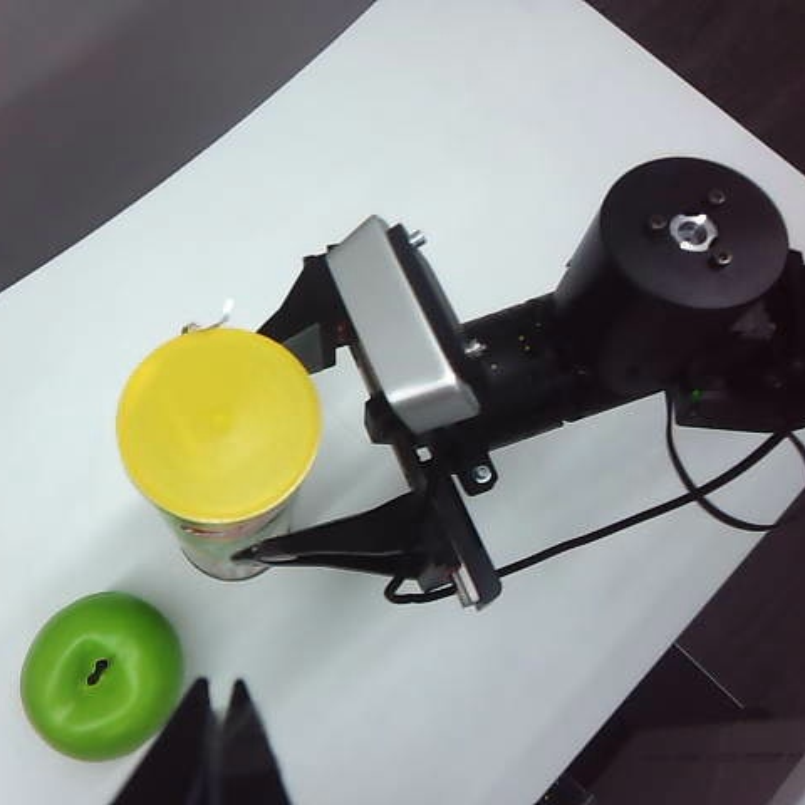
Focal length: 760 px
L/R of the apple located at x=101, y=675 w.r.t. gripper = left
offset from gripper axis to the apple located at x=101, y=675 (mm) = left by 85, down by 215
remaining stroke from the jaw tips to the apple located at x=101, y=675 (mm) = 196
